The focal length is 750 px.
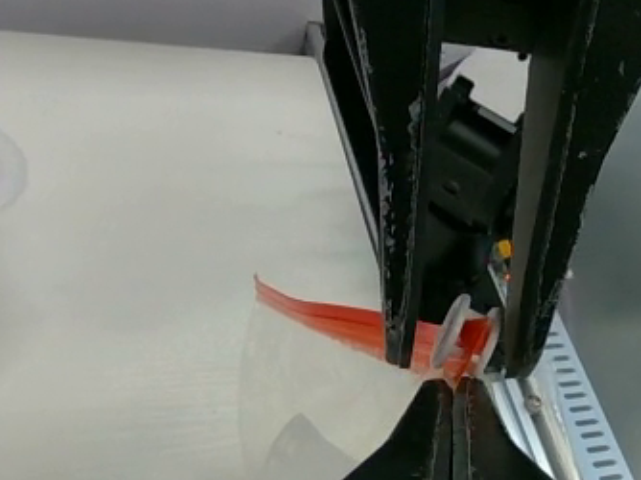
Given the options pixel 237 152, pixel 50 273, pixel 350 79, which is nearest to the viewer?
pixel 350 79

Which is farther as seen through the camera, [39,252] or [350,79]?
[39,252]

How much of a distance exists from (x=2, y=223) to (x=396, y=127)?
458 mm

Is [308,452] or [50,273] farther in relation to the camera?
[50,273]

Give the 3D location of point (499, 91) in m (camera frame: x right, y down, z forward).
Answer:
(0.110, -0.091, 0.454)

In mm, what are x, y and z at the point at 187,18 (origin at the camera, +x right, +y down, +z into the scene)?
(-117, -199, 725)

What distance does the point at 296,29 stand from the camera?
754 millimetres

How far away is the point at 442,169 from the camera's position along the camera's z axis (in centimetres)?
46.7

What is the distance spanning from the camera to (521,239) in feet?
0.450

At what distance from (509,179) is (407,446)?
1.199 ft

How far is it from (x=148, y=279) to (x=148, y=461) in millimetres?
132

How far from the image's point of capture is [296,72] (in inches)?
27.97

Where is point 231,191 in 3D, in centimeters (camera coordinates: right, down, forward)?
(-6.5, -3.6, 58.9)

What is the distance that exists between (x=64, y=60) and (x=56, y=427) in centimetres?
33.6

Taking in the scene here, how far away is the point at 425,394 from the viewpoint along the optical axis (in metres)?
0.132

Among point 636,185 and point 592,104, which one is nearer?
point 592,104

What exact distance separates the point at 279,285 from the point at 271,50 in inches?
12.44

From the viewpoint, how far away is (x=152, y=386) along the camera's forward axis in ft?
1.520

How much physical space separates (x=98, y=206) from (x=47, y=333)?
0.111 metres

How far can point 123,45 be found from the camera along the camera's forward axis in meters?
0.689

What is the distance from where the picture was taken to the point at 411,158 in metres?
0.127

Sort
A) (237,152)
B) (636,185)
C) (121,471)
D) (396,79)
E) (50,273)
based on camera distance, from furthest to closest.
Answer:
(636,185)
(237,152)
(50,273)
(121,471)
(396,79)

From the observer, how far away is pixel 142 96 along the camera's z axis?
0.644 m
